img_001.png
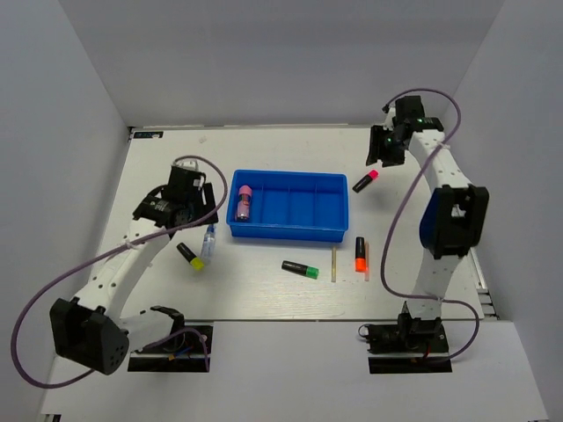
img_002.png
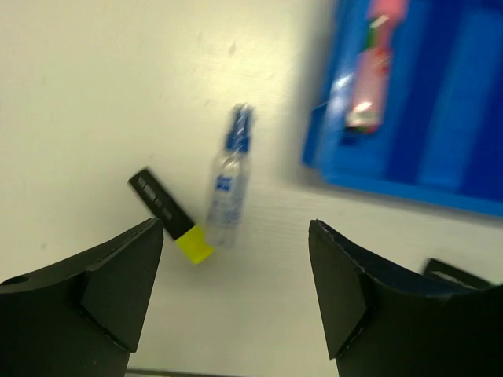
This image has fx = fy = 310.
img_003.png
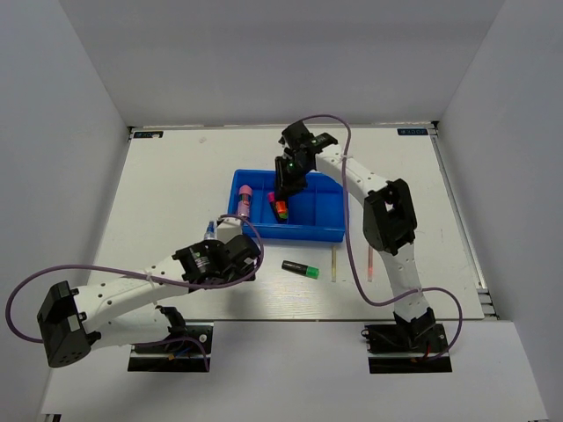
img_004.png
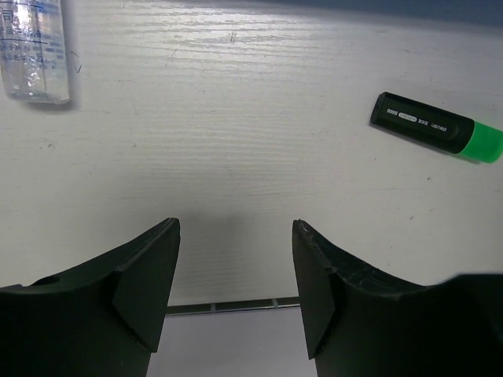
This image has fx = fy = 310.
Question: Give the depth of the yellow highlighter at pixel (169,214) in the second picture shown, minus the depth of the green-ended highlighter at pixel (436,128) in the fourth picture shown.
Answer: 7.0 cm

